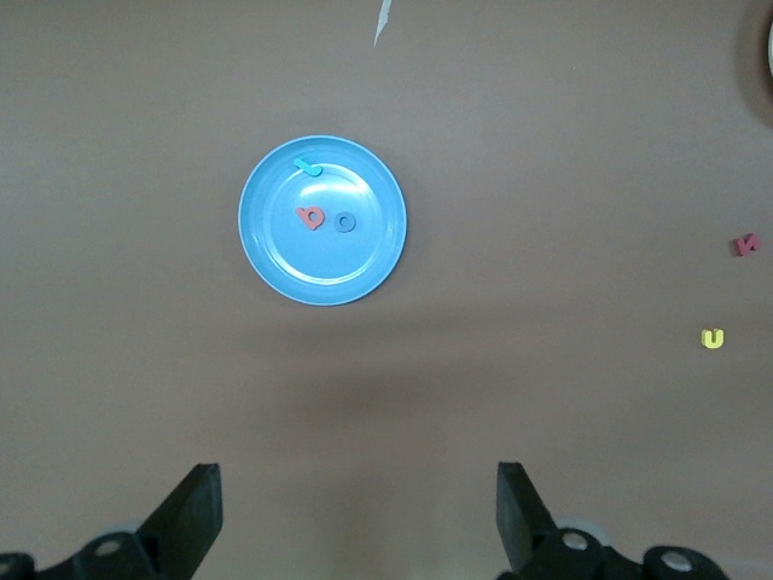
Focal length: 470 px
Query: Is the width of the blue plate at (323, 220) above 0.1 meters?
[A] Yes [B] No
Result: A
